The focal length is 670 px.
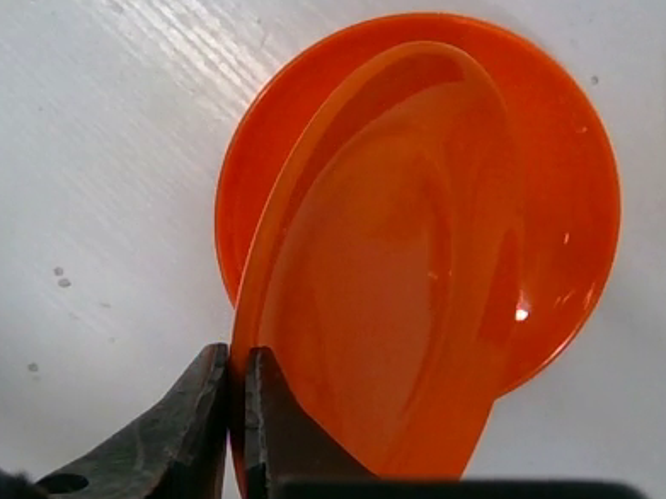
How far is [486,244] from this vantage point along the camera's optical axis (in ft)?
0.803

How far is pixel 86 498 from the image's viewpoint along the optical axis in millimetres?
65

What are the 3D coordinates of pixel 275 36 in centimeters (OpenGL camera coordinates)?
(-2.2, 8.0, -25.4)

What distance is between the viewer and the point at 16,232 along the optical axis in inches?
9.94

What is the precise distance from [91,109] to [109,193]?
0.032 m

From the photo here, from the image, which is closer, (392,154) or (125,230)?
(392,154)

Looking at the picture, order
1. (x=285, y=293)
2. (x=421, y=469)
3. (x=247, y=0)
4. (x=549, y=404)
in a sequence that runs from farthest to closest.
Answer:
(x=549, y=404) → (x=247, y=0) → (x=421, y=469) → (x=285, y=293)

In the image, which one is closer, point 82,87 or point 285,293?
point 285,293

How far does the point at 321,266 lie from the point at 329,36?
0.096 meters

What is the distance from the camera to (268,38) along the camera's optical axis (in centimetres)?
25.4

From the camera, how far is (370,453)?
208mm

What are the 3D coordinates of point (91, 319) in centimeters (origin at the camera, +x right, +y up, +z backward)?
(-9.7, -2.8, -26.0)

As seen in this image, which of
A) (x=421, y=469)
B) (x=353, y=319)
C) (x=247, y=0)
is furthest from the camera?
(x=247, y=0)

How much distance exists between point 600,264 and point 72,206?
203 millimetres

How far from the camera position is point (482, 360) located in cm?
25.2

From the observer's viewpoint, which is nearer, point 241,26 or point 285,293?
point 285,293

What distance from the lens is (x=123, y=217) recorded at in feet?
0.840

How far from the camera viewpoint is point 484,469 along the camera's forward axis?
0.934 feet

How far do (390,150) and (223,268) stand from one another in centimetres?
8.0

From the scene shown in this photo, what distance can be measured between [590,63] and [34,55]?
0.211m

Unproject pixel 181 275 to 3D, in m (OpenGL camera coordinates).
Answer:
(-0.060, -0.010, -0.261)

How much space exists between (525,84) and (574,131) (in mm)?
25

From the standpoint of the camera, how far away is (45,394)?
0.858 feet
